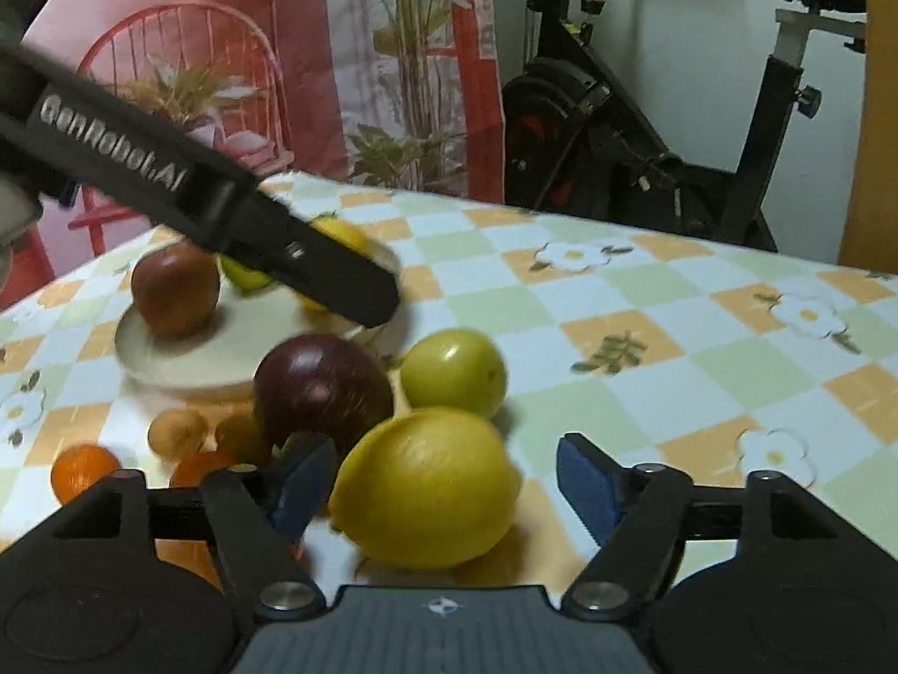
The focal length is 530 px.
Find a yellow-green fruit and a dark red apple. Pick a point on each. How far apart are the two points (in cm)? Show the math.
Yellow-green fruit: pixel (455, 374), depth ~ 21.3 cm
Dark red apple: pixel (321, 391), depth ~ 19.1 cm
Gap in the image plane ~ 5.0 cm
Depth gap = 21.3 - 19.1 = 2.2 cm
Total distance = sqrt(gap in the image plane**2 + depth gap**2) = sqrt(5.0**2 + 2.2**2) = 5.5 cm
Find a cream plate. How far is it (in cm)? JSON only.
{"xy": [162, 359], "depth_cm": 29.9}
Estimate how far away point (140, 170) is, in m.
0.079
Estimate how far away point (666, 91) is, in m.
1.163
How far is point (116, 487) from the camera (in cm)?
7.5
